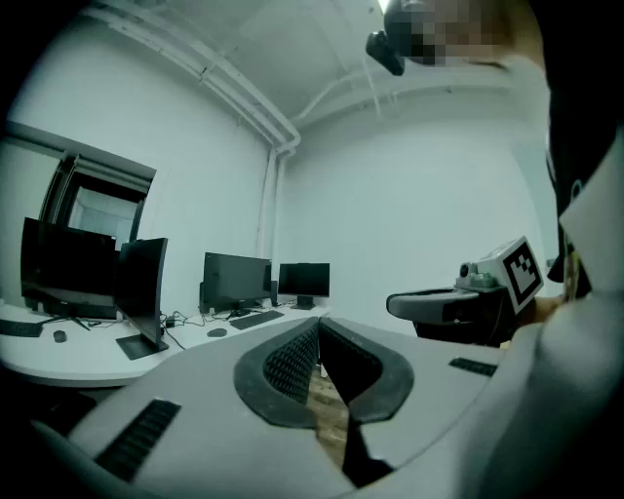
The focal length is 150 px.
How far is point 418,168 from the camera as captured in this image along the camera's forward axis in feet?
4.048

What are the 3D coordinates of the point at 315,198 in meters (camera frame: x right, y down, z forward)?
(0.008, -0.593, 1.690)

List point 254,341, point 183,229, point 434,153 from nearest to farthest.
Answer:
point 254,341 < point 183,229 < point 434,153

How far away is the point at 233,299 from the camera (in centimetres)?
100.6

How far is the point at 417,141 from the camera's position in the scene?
1.252 metres

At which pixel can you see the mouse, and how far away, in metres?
(216,333), 0.626 metres

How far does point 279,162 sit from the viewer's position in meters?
1.903

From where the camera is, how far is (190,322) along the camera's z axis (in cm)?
71.0

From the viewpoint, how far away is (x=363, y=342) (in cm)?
6.6

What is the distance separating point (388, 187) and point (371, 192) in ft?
0.585

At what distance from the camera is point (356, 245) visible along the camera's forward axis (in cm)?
141.9

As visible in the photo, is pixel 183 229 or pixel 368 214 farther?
pixel 368 214

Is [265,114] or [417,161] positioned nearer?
[417,161]

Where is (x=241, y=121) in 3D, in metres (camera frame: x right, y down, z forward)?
(-0.875, -1.517, 1.323)

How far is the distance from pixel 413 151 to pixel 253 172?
182.4cm

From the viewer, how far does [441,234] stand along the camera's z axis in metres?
1.089

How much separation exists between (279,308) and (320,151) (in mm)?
1992

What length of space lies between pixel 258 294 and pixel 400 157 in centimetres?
200.5
